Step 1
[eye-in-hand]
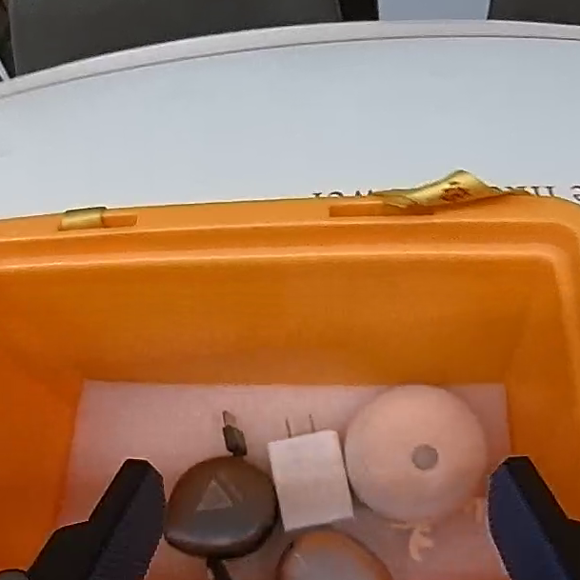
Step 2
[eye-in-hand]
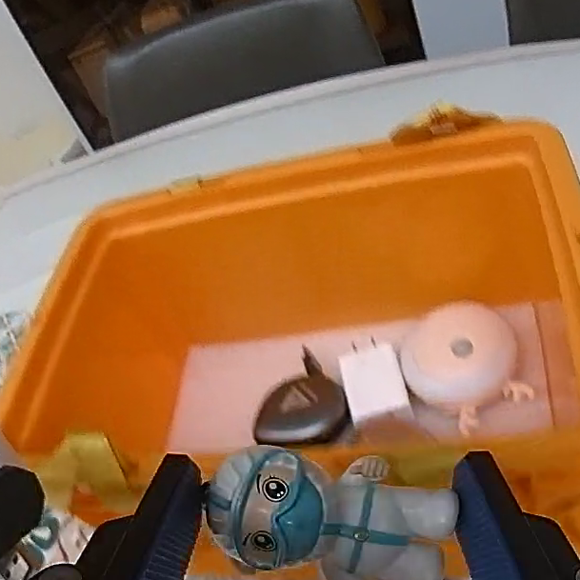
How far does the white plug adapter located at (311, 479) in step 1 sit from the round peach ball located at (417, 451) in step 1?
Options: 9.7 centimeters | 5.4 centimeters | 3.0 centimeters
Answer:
5.4 centimeters
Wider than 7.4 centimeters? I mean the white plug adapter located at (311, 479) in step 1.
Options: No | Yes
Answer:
No
